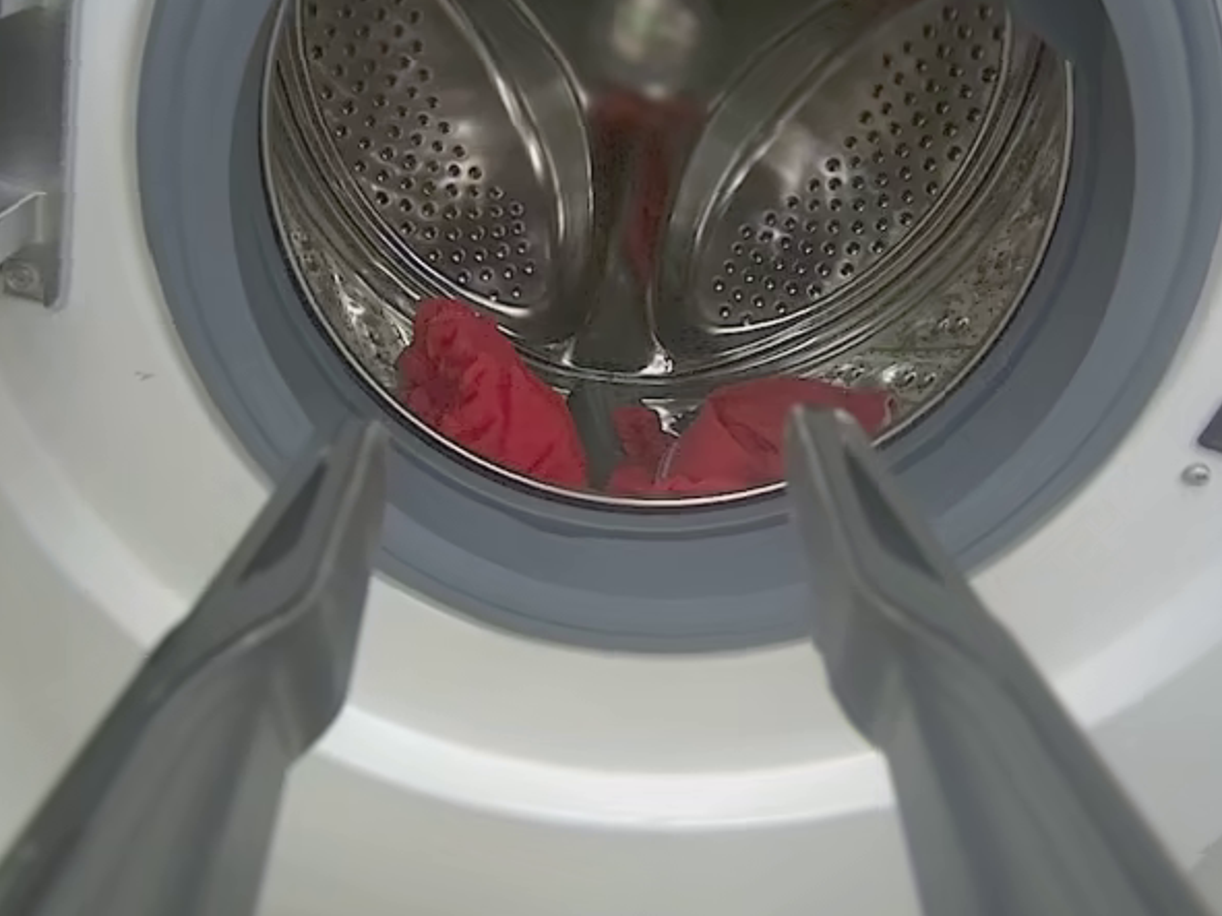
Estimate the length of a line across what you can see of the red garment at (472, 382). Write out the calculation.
Physical size: about 12.6 cm
Edges: (412, 337), (584, 466)
Size in pixels = sqrt((584 - 412)^2 + (466 - 337)^2) = 215 px
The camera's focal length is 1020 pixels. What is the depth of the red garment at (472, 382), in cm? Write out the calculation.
Distance = focal length * physical size / size in pixels = 1020 * 12.6 / 215 = 59.8 cm
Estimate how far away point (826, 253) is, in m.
0.762
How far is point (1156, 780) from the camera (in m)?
0.418
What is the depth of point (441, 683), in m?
0.435
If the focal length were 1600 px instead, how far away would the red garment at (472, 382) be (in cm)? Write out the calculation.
Distance = focal length * physical size / size in pixels = 1600 * 12.6 / 215 = 93.8 cm
